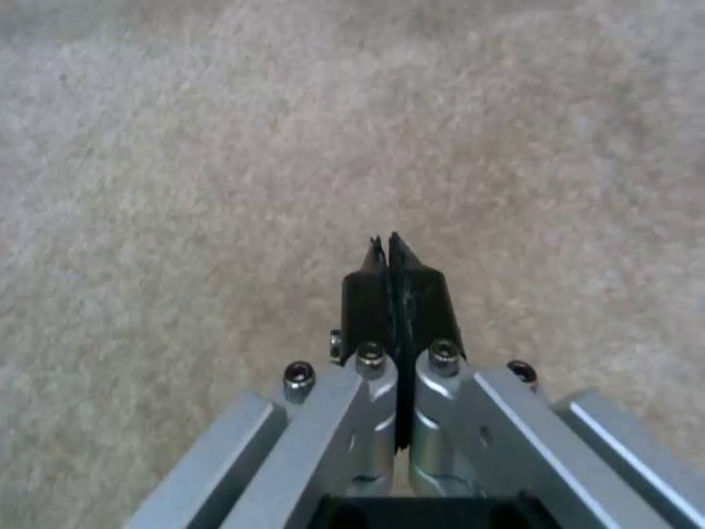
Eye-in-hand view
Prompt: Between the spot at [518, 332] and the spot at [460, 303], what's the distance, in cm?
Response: 2.9 cm

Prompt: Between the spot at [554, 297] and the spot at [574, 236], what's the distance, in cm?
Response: 3.2 cm

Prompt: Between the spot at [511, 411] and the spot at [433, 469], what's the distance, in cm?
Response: 3.2 cm

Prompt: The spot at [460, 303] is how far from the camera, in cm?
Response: 18.0 cm

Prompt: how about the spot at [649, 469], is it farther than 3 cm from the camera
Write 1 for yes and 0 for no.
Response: 1

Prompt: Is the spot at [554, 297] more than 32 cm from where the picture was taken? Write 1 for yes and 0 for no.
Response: 0

